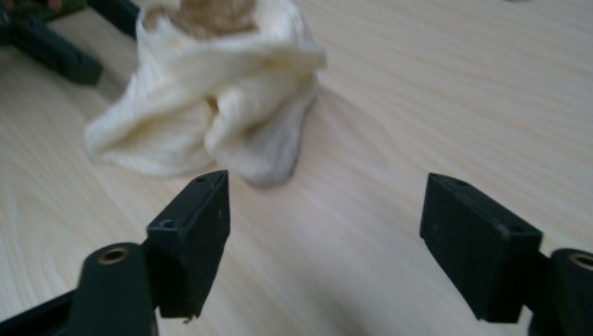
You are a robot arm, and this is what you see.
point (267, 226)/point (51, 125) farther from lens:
Point (51, 125).
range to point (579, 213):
16.7 centimetres.
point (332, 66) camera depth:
24.5 centimetres.
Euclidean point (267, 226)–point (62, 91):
20.3 centimetres.
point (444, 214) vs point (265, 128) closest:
Point (444, 214).
